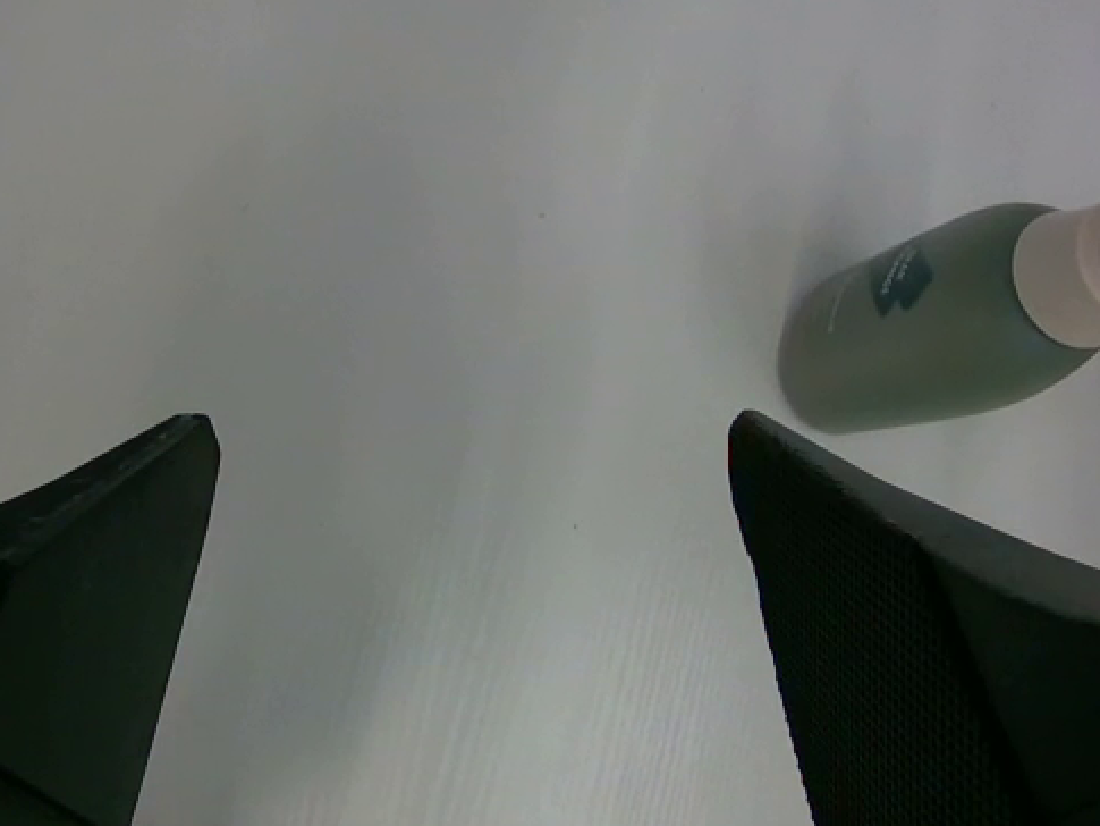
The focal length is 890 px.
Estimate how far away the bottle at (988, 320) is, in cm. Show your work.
Actual size ≈ 6.9 cm
Edge pixels: (956, 221), (1015, 400)
Apparent size = √((1015 - 956)² + (400 - 221)²) = 188 px
Depth = focal length · actual size / apparent size = 890 · 6.9 / 188 = 32.7 cm
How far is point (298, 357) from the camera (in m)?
0.39
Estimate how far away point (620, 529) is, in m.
0.40
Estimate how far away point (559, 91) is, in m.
0.44
